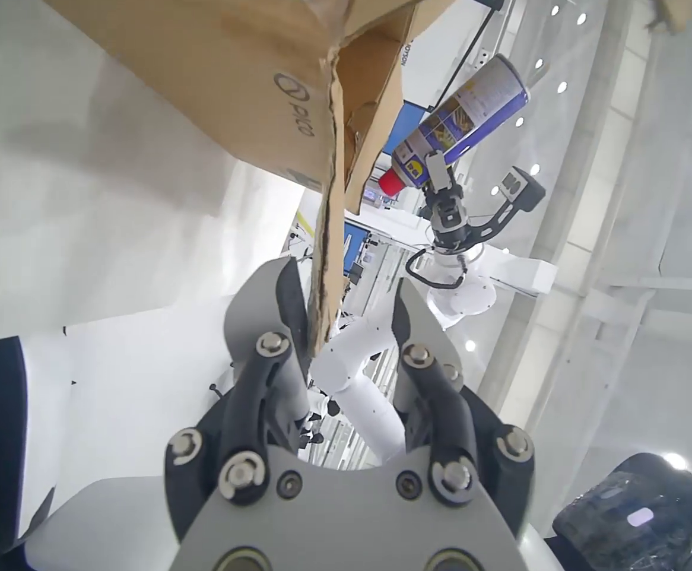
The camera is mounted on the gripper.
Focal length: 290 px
What's the depth of the surface at (536, 64) in this frame? No need to be exact. Answer: 5.1 m
What's the depth of the ceiling @ (587, 208) in this frame? No need to be exact. Answer: 4.6 m
What's the depth of the surface at (441, 64) in this frame? No need to be exact. Answer: 2.5 m
What's the depth of the surface at (580, 564) in this frame? No need to be exact. Answer: 0.3 m
What's the depth of the surface at (300, 227) in this frame? No need to be exact. Answer: 4.0 m
What's the depth of the surface at (481, 83) in this frame? No need to be exact. Answer: 0.3 m
quick check: the surface at (187, 168) or the surface at (386, 255) closer to cam? Answer: the surface at (187, 168)
